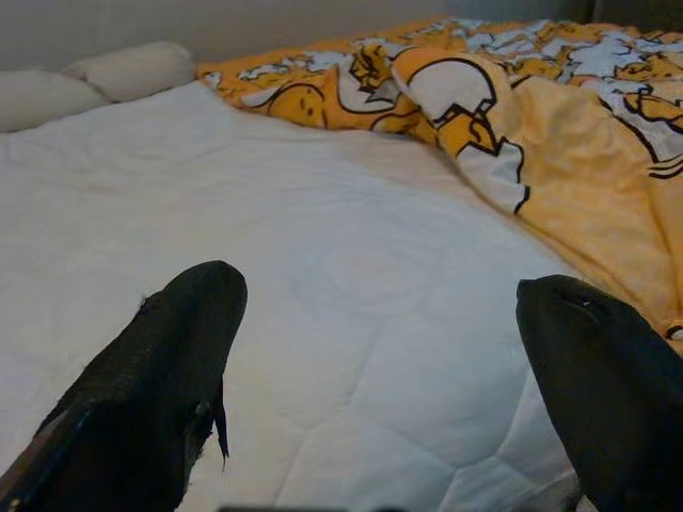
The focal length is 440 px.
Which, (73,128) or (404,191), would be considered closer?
(404,191)

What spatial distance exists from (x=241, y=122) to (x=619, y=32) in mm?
828

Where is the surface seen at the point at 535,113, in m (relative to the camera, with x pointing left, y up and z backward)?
(-0.216, 0.164, -0.491)

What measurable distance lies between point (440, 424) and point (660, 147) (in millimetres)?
378

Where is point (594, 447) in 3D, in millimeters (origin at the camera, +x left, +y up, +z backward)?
(-42, -31, -72)

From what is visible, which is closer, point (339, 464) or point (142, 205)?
point (339, 464)

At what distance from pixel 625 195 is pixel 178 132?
747 mm

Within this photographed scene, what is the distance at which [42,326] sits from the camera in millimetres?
423

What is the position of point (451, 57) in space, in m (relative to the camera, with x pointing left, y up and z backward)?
(-0.133, 0.250, -0.539)

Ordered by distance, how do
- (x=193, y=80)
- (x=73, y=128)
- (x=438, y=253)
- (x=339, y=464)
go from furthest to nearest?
(x=193, y=80) > (x=73, y=128) > (x=438, y=253) > (x=339, y=464)

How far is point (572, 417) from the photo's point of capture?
78mm

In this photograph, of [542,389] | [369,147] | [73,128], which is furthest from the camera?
[73,128]

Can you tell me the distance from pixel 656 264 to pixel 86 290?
554mm

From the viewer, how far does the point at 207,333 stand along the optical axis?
7.9cm

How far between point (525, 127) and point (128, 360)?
518mm

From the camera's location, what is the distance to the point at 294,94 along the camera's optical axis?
794 millimetres

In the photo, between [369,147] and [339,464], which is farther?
[369,147]

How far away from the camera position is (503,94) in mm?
494

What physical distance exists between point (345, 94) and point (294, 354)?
0.515 metres

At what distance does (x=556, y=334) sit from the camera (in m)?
0.085

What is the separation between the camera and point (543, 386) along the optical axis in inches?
3.50

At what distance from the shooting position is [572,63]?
2.700ft

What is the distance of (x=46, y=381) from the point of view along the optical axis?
36.5cm
